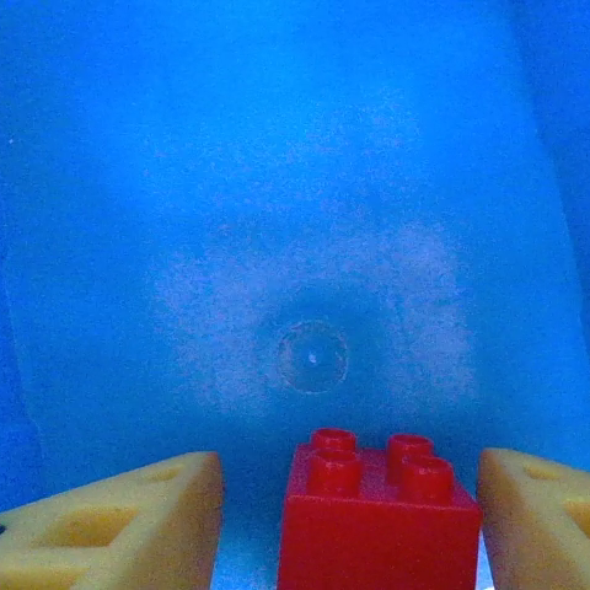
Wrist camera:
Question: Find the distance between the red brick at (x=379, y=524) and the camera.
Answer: About 73 millimeters

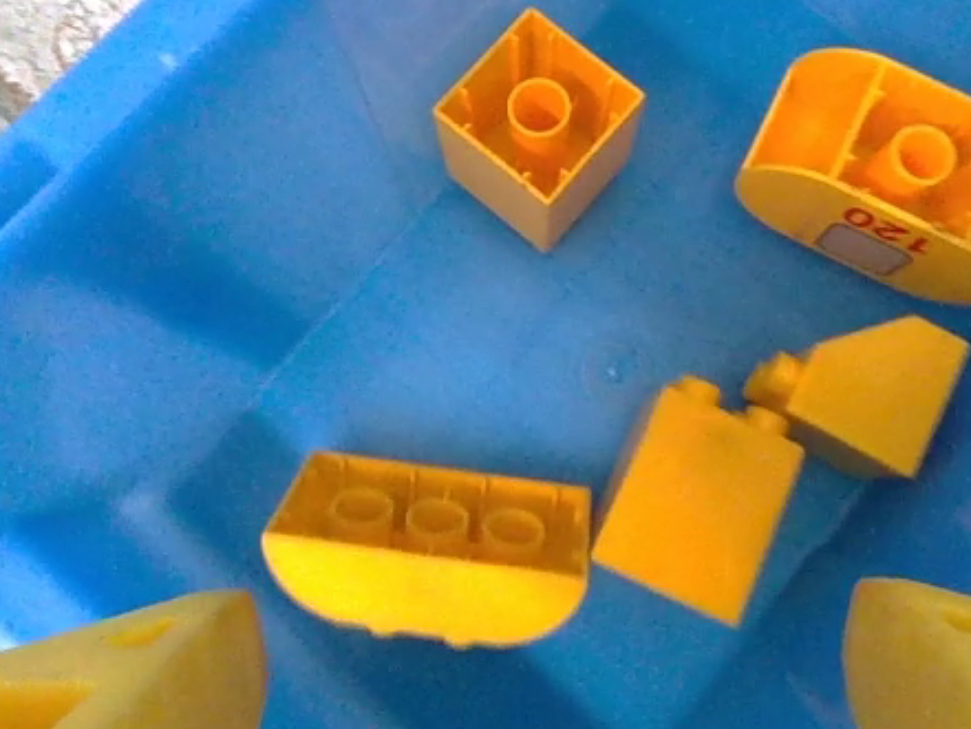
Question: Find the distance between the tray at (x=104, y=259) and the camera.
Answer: About 128 millimeters

